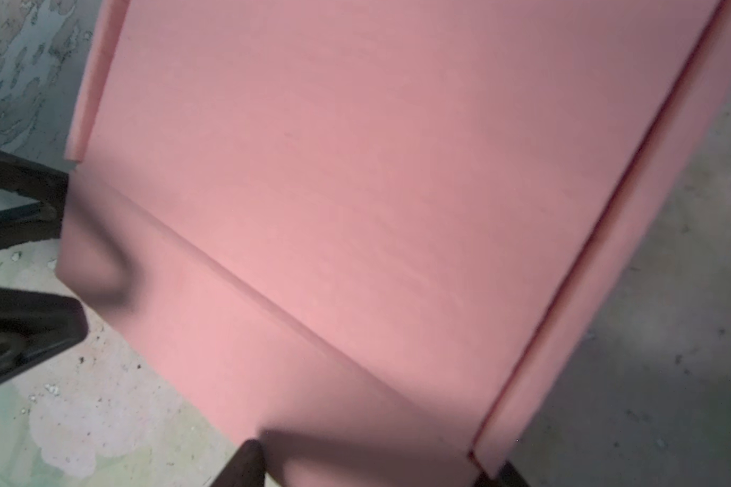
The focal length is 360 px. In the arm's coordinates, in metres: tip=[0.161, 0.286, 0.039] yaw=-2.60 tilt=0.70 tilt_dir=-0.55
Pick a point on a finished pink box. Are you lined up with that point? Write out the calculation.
Finished pink box: pixel (392, 118)
Spot straight below the gripper: (357, 455)
Offset right in the picture ≈ 0.018 m
Offset up in the picture ≈ 0.073 m
Picture right, in the arm's axes = (cos(yaw), sin(yaw)) = (cos(-2.60), sin(-2.60)) = (-0.857, -0.516)
Picture up, in the arm's axes = (-sin(yaw), cos(yaw)) = (0.516, -0.857)
Move = offset right × picture right + offset up × picture up = 0.018 × (-0.857, -0.516) + 0.073 × (0.516, -0.857) = (0.022, -0.072) m
New position = tip + move = (0.161, 0.286) + (0.022, -0.072) = (0.183, 0.214) m
Distance to move = √(0.022² + (-0.072)²) = 0.075 m
Lined up (within 0.02 m)? 0.075 ≥ 0.02, so no
